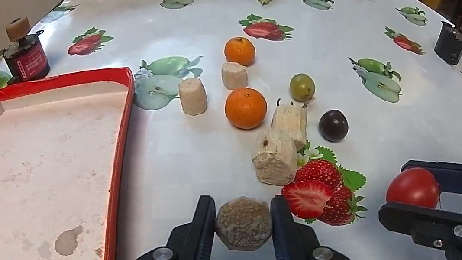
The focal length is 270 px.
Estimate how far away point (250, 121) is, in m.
0.23
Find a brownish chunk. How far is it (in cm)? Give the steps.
Position in the image: (244, 223)
Edge pixels: (243, 196), (243, 251)
Span in the image = 251 - 196 = 55 px
Actual span ≈ 2.4 cm
Distance = focal length * actual span / span in the image = 270 * 2.4 / 55 = 11.8 cm
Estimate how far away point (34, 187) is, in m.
0.18
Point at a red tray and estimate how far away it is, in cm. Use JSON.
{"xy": [121, 154], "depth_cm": 19.0}
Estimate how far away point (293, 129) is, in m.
0.21
